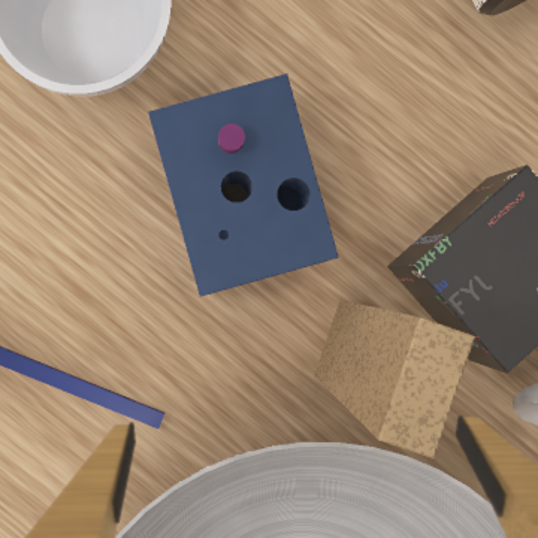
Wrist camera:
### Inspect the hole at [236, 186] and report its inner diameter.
around 1.6cm

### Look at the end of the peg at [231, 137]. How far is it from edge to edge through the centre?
around 1.3cm

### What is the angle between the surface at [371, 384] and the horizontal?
around 90°

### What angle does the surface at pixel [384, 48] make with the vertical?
around 90°

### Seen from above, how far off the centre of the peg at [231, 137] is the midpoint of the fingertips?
around 9.3cm

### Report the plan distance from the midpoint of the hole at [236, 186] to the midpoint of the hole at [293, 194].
around 2.9cm

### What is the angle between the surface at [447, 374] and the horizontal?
around 0°

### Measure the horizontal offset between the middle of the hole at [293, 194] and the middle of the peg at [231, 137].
around 4.1cm

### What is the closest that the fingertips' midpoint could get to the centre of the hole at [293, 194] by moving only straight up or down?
around 7.2cm

